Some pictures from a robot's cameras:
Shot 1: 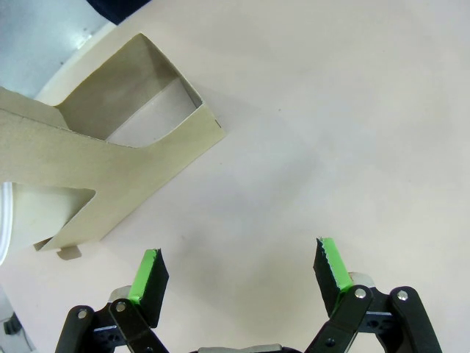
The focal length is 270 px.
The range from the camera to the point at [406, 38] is 0.23 metres.
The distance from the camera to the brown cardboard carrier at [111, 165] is 0.17 metres.
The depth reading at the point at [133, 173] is 0.20 metres.
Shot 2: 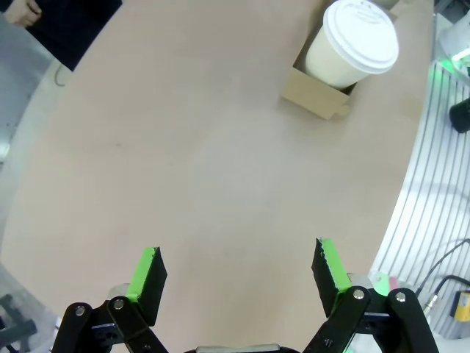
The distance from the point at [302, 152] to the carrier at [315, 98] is 0.08 metres.
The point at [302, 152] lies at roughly 0.39 metres from the camera.
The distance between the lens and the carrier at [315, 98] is 0.35 metres.
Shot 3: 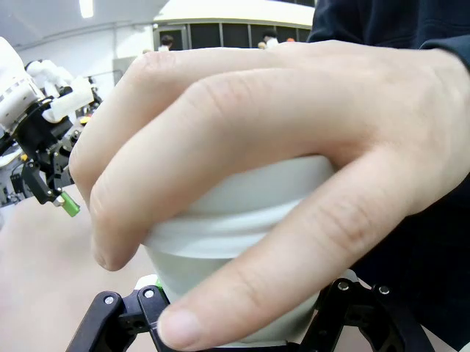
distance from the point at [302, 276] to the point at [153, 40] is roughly 6.66 metres
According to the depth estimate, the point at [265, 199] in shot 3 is 0.07 metres from the camera.
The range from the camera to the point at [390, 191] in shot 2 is 0.38 metres.
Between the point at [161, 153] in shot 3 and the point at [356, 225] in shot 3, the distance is 0.05 metres.
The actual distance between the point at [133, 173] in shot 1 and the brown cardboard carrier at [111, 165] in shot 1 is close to 0.03 metres.
